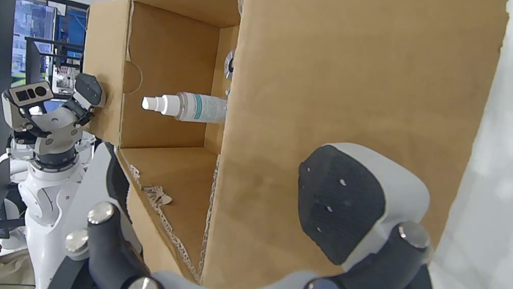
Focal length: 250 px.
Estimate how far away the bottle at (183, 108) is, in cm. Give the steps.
Physical size ~ 3.9 cm
Edge pixels: (182, 120), (185, 92)
Size in the image = sqrt((185 - 182)**2 + (120 - 92)**2) = 28 px
Depth = focal length * physical size / size in the image = 250 * 3.9 / 28 = 34.8 cm
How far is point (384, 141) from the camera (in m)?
0.122
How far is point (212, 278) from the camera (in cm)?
14.5
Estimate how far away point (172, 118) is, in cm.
42.7
